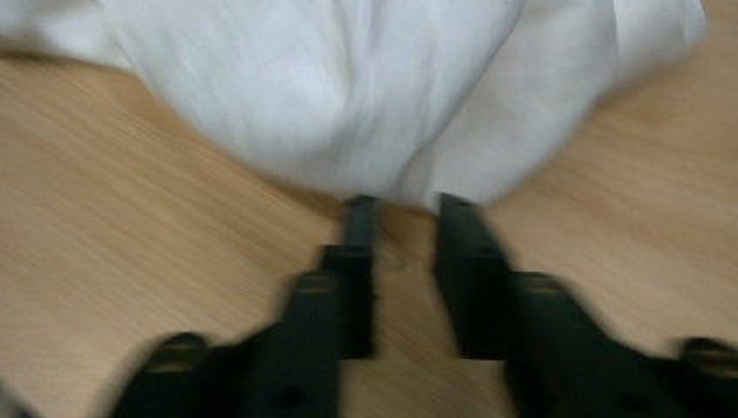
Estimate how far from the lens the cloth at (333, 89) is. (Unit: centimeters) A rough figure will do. It's about 11 centimeters away.
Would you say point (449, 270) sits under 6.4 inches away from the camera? yes
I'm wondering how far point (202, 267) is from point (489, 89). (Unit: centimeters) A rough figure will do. 14 centimeters
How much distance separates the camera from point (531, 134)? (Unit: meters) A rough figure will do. I'd say 0.17 meters.
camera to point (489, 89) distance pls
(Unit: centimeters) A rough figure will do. It's about 16 centimeters away.
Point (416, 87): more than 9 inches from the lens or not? no
